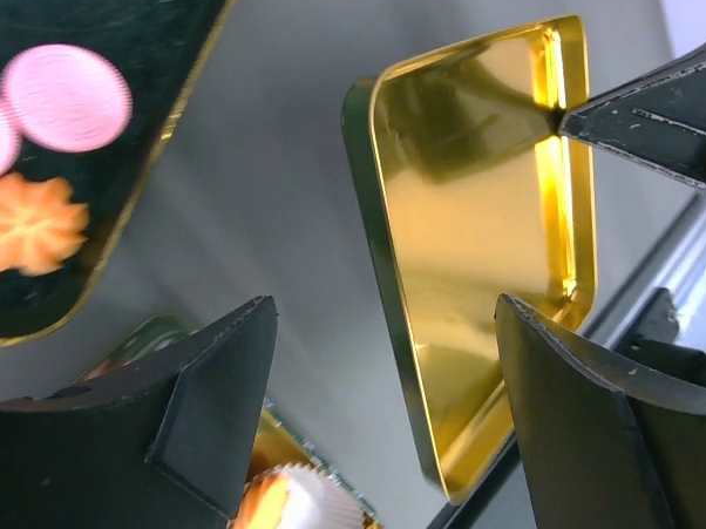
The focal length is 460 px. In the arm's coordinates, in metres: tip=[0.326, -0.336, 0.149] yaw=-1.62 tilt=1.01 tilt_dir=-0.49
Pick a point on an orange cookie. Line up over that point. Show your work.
Orange cookie: pixel (42, 224)
Spot straight below the gripper: (254, 283)
Error right in the image: about -0.097 m
Error up in the image: about 0.029 m
Image right, in the arm's axes = (cos(yaw), sin(yaw)) = (cos(-1.62), sin(-1.62)) = (-0.049, -0.999)
Image up, in the arm's axes = (-sin(yaw), cos(yaw)) = (0.999, -0.049)
Move = error right * image right + error up * image up = -0.097 * (-0.049, -0.999) + 0.029 * (0.999, -0.049) = (0.034, 0.095) m
Goal = tip + move = (0.326, -0.336) + (0.034, 0.095) = (0.360, -0.241) m
Length of the move = sqrt(0.034^2 + 0.095^2) = 0.101 m
Lined up to begin with (within 0.02 m)? 0.101 >= 0.02, so no
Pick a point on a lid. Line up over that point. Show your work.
Lid: pixel (475, 197)
Spot straight below the gripper: (254, 283)
Error right in the image: about 0.072 m
Error up in the image: about 0.043 m
Image right, in the arm's axes = (cos(yaw), sin(yaw)) = (cos(-1.62), sin(-1.62)) = (-0.049, -0.999)
Image up, in the arm's axes = (-sin(yaw), cos(yaw)) = (0.999, -0.049)
Move = error right * image right + error up * image up = 0.072 * (-0.049, -0.999) + 0.043 * (0.999, -0.049) = (0.039, -0.074) m
Goal = tip + move = (0.326, -0.336) + (0.039, -0.074) = (0.365, -0.410) m
Length of the move = sqrt(0.039^2 + (-0.074)^2) = 0.084 m
Lined up to begin with (within 0.02 m)? 0.084 >= 0.02, so no
